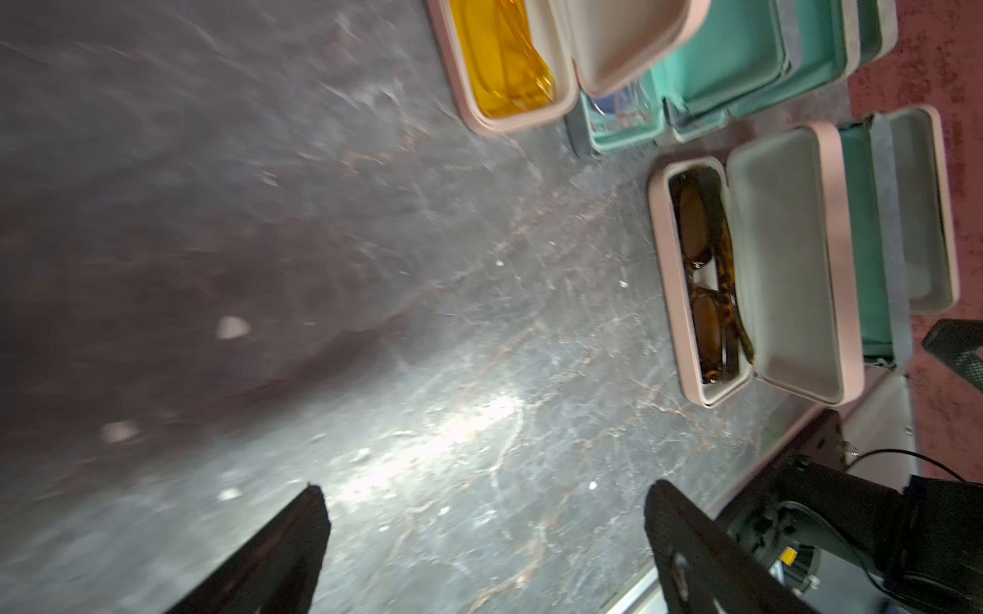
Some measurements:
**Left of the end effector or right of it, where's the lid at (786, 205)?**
Right, as far as I can tell.

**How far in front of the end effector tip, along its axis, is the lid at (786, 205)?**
Approx. 166 mm.

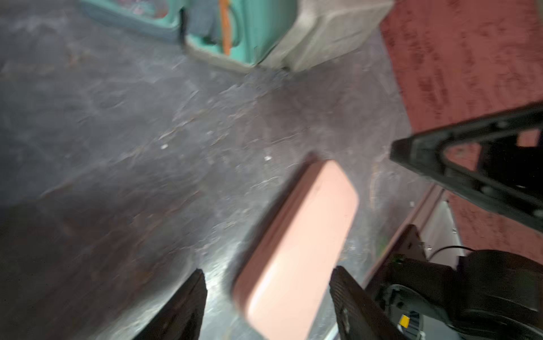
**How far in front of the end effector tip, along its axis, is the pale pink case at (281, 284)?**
Approx. 35 mm.

